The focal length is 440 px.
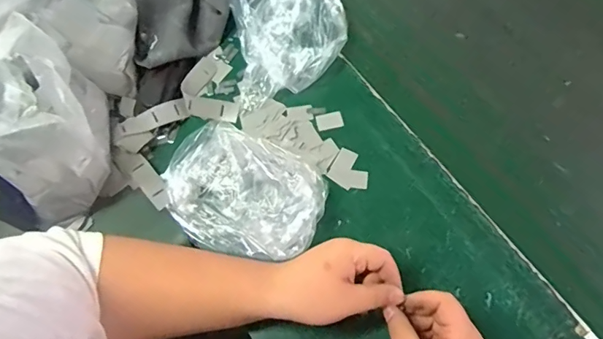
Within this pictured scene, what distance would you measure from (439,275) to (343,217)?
0.396ft

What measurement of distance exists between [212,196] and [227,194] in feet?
0.066

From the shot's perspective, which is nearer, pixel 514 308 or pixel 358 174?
pixel 514 308

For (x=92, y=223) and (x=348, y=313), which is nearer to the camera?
(x=348, y=313)

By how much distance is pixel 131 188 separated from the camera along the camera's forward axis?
52.9 centimetres

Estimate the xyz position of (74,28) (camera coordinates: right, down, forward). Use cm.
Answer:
(-27.6, -17.2, 53.9)

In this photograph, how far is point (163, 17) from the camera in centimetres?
63.2

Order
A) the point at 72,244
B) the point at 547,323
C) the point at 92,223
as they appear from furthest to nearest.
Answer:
the point at 92,223 → the point at 547,323 → the point at 72,244

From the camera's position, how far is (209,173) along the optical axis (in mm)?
534

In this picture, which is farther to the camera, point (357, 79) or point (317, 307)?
point (357, 79)

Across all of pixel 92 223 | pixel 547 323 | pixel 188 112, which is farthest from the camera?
pixel 188 112

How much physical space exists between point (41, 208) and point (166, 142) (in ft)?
0.523

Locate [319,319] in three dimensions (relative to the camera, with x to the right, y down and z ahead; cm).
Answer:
(1.7, 14.1, 41.7)

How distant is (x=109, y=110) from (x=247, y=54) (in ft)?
0.634

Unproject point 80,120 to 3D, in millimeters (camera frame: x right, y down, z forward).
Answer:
(-219, -48, 440)

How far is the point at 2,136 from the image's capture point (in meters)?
0.389

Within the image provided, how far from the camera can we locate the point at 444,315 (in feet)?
1.274

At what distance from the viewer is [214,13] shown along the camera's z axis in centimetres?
63.3

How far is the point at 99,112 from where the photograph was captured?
0.542 metres

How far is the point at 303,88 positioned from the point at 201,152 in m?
0.159

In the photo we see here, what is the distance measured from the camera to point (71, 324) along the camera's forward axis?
0.319 meters

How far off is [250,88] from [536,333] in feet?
1.424

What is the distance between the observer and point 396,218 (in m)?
0.507
